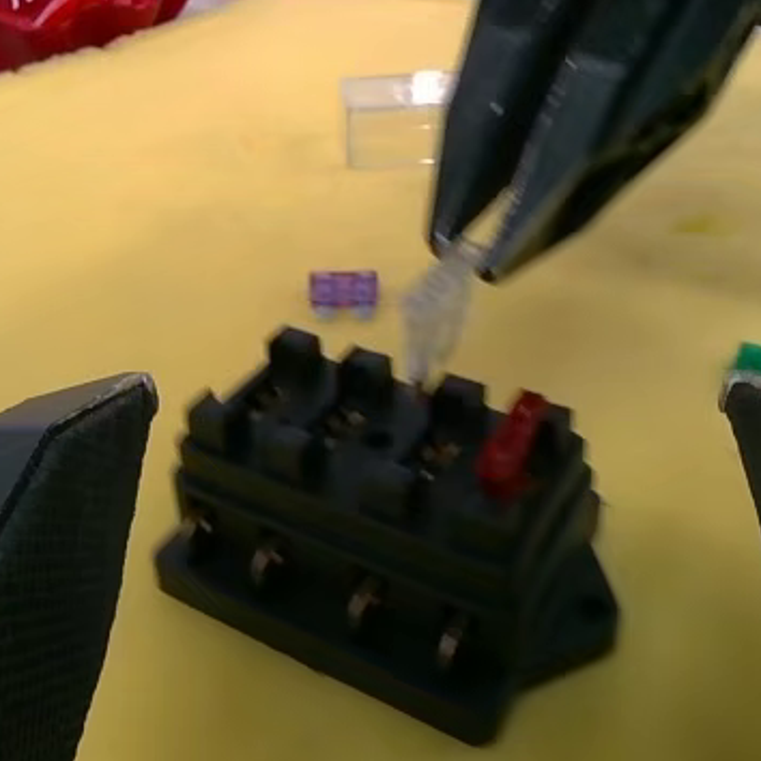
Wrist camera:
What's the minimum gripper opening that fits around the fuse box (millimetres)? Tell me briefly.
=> Something like 53 mm.
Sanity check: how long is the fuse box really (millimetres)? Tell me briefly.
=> I'd guess 78 mm.
